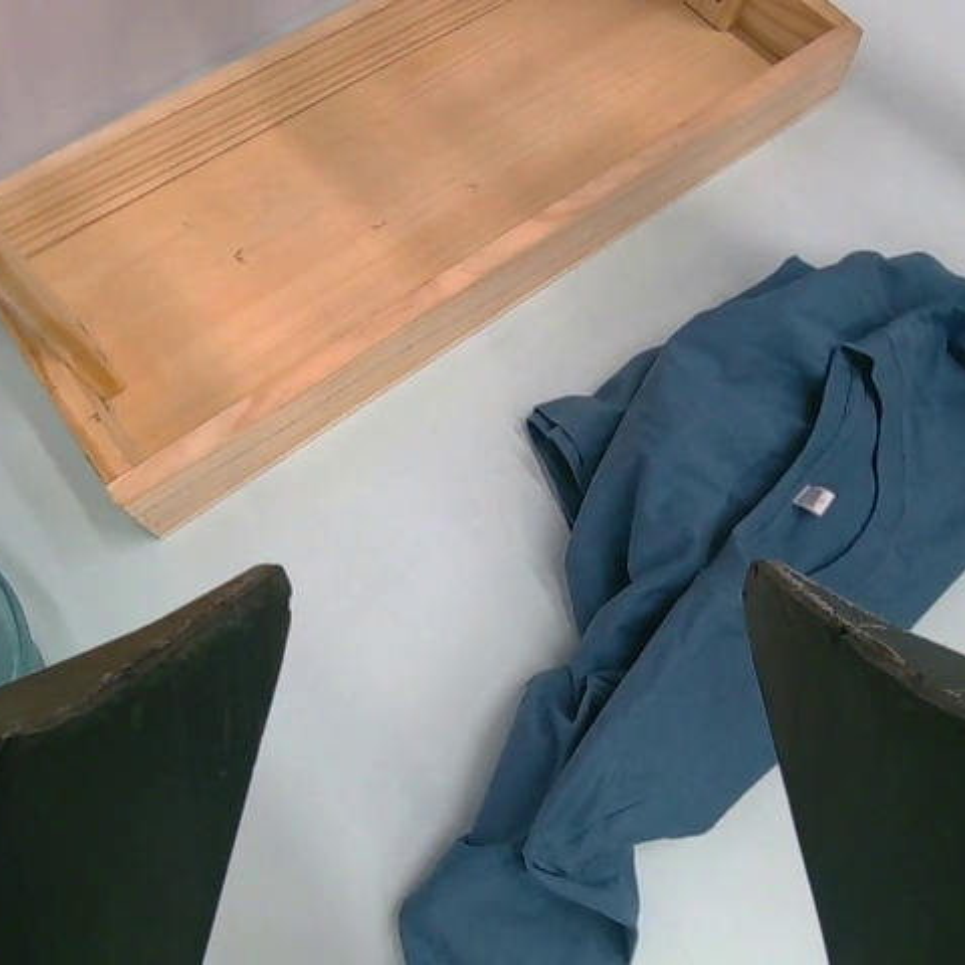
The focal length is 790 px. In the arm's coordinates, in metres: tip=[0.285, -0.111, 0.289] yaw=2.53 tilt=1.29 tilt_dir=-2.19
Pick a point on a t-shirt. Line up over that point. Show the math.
T-shirt: at (849, 423)
Where the gripper would land: (517, 733)
Gap right in the image: about 0.183 m
Gap up in the image: about 0.159 m
Image right, in the arm's axes = (cos(yaw), sin(yaw)) = (cos(2.53), sin(2.53)) = (-0.819, 0.574)
Image up, in the arm's axes = (-sin(yaw), cos(yaw)) = (-0.574, -0.819)
Move = gap right * image right + gap up * image up = 0.183 * (-0.819, 0.574) + 0.159 * (-0.574, -0.819) = (-0.241, -0.025) m
Goal = tip + move = (0.285, -0.111) + (-0.241, -0.025) = (0.044, -0.136) m
Distance to move = sqrt((-0.241)^2 + (-0.025)^2) = 0.242 m
Already lined up (within 0.02 m)? 0.242 >= 0.02, so no
